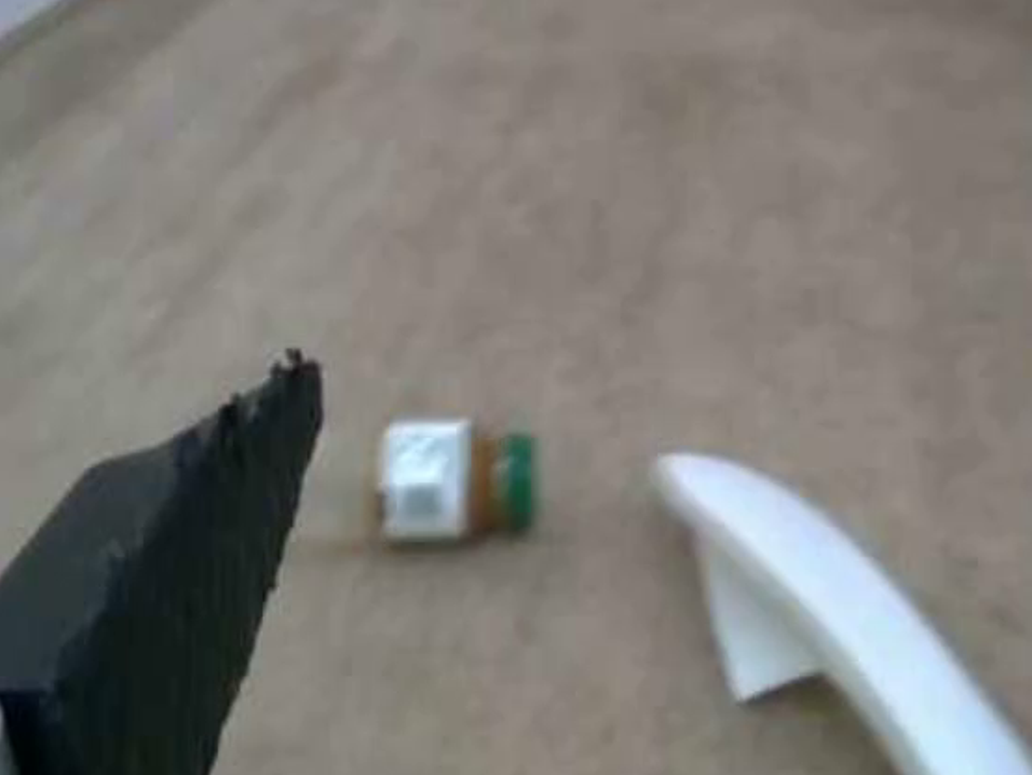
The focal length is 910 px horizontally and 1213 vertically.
Point to the bottle. (Use 'skip' if it's out of view.)
Answer:
(446, 483)
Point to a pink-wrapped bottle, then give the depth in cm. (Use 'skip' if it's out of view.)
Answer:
skip
